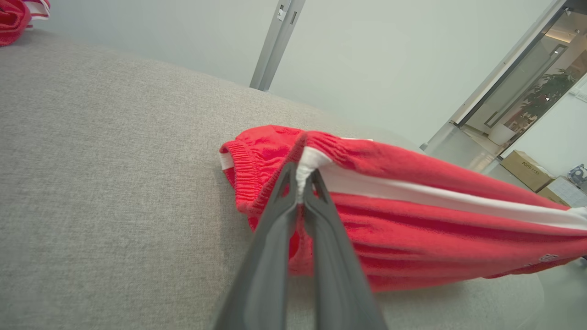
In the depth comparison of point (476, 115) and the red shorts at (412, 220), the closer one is the red shorts at (412, 220).
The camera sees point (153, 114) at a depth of 0.237 metres.
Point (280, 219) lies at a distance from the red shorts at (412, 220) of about 0.089 metres.
